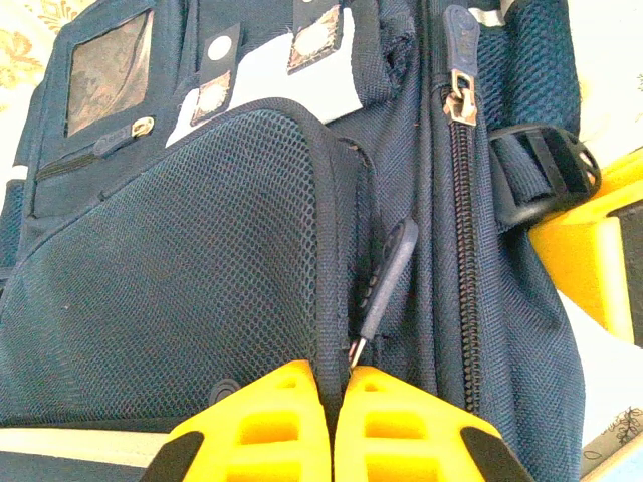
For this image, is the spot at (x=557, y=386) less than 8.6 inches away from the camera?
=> Yes.
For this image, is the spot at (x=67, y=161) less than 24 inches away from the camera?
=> Yes.
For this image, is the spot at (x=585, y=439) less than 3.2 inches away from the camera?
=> No.
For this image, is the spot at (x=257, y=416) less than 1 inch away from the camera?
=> No.
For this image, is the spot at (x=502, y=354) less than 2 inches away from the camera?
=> No.
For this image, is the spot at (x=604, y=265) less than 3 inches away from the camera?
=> No.
